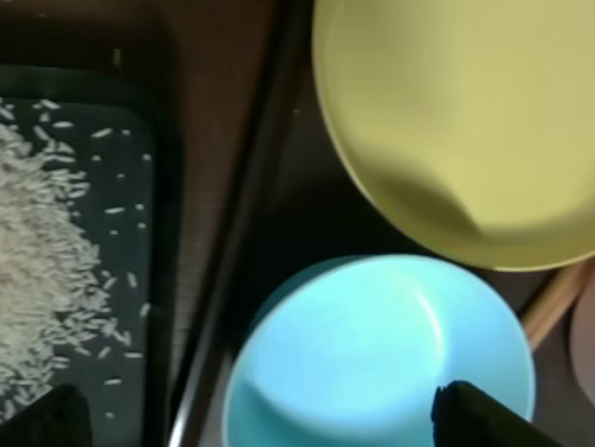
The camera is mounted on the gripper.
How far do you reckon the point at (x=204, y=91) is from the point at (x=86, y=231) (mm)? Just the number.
72
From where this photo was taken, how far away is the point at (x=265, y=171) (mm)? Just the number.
223
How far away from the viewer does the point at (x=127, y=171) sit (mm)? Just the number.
210
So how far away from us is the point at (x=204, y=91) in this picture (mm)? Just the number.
213
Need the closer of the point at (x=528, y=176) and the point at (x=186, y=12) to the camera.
point at (x=186, y=12)
